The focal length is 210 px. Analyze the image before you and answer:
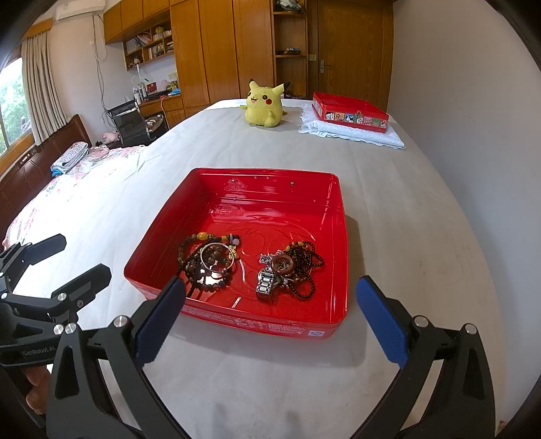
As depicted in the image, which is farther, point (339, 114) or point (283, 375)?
point (339, 114)

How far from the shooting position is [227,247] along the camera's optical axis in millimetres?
288

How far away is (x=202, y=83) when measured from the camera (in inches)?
70.54

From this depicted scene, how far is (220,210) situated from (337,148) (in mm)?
366

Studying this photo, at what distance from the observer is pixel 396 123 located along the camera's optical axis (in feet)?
2.533

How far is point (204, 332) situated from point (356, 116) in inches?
27.46

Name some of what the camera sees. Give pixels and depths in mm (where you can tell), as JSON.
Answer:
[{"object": "wood door", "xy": [348, 47]}, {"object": "pale sheet", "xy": [405, 236], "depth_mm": 296}]

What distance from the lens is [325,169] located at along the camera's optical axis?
0.445 m

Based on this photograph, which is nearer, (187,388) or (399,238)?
(187,388)

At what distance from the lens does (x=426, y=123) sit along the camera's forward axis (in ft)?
3.776

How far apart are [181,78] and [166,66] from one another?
88.0cm

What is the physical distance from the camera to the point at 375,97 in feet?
6.599

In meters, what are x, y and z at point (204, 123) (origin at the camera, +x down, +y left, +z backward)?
(-0.394, 0.268, -0.733)

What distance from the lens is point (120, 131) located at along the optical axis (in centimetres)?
179.7

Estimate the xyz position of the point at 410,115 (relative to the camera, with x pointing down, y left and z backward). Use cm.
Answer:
(-98.1, -129.3, -142.0)

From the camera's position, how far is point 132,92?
213.3 centimetres

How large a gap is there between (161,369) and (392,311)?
246mm

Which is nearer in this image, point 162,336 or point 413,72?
point 162,336
